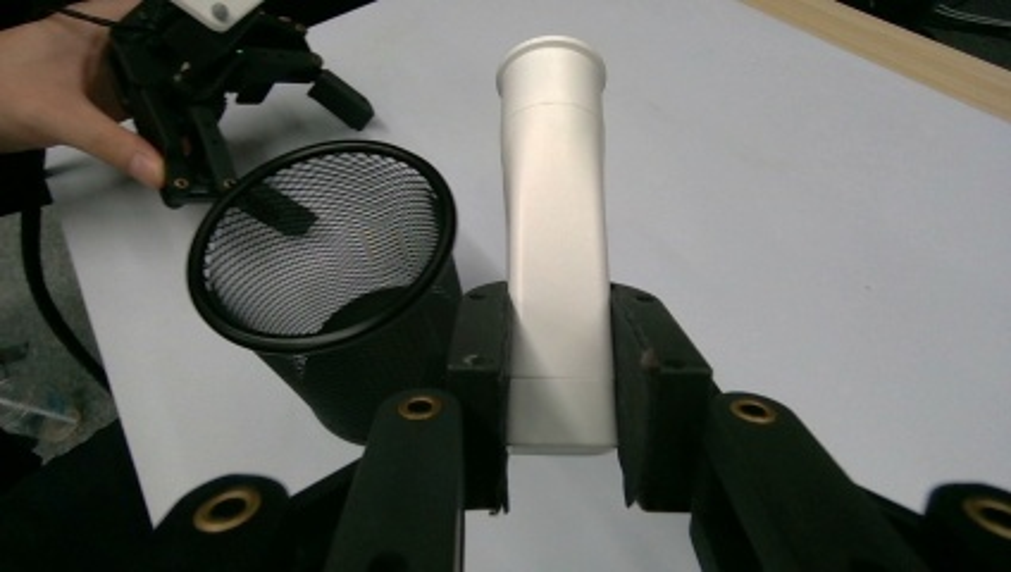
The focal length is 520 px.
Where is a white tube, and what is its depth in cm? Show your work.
Position in the image: (554, 239)
Opposite edges: (508, 246), (606, 243)
Size in pixels = sqrt((606 - 508)**2 + (246 - 243)**2) = 98 px
Actual size ~ 2.0 cm
Distance from the camera = focal length * actual size / size in pixels = 520 * 2.0 / 98 = 10.6 cm
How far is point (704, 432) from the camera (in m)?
0.07
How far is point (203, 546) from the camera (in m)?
0.05
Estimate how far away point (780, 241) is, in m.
0.28
